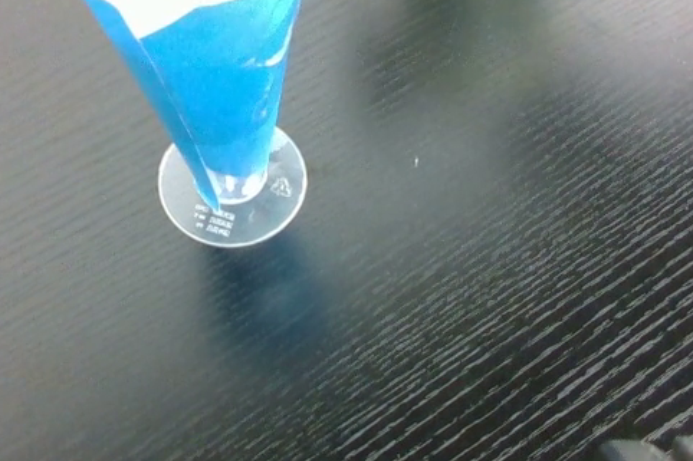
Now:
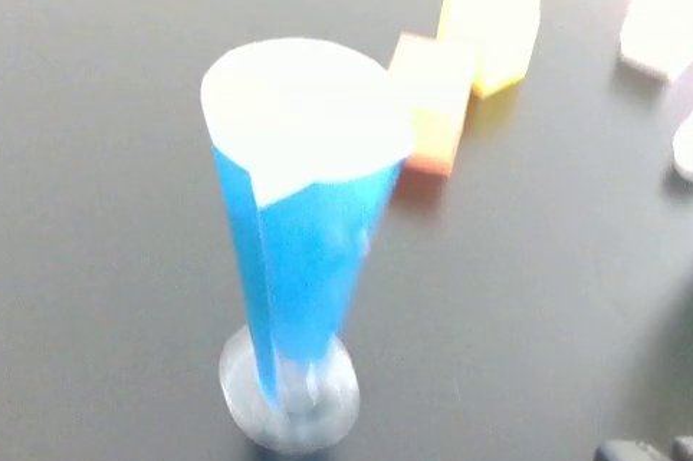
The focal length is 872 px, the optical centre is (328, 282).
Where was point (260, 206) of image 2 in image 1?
[141, 38]
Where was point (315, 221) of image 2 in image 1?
[211, 44]
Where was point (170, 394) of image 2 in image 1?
[107, 211]
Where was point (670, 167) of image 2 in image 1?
out of view
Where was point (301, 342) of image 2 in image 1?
[231, 155]
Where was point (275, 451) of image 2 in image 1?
[228, 260]
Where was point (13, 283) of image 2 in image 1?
out of view
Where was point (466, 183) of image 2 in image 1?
out of view
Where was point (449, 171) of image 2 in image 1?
out of view
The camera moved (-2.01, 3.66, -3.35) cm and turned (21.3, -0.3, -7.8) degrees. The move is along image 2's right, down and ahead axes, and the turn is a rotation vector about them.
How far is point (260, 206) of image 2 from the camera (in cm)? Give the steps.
Match in image 1: (141, 38)
Lens distortion: small
Corrected for the turn = (141, 38) rotated by (-21.3, 0.3, 7.8) degrees = (164, 346)
Disparity in y = 346 - 206 = 140 px
Pixels from centre = 346 - 282 = 64 px
Depth = (focal length * move down - pixels from centre * move ahead) / disparity = (872 * 3.66 - 64 * (-3.35)) / 140 = (3191.52 - (-214.4)) / 140 = 3405.92 / 140 = 24.3 cm
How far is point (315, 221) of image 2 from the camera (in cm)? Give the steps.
Match in image 1: (211, 44)
Lens distortion: small
Corrected for the turn = (211, 44) rotated by (-21.3, 0.3, 7.8) degrees = (230, 360)
Disparity in y = 360 - 221 = 139 px
Pixels from centre = 360 - 282 = 78 px
Depth = (focal length * move down - pixels from centre * move ahead) / disparity = (872 * 3.66 - 78 * (-3.35)) / 139 = (3191.52 - (-261.3)) / 139 = 3452.82 / 139 = 24.8 cm
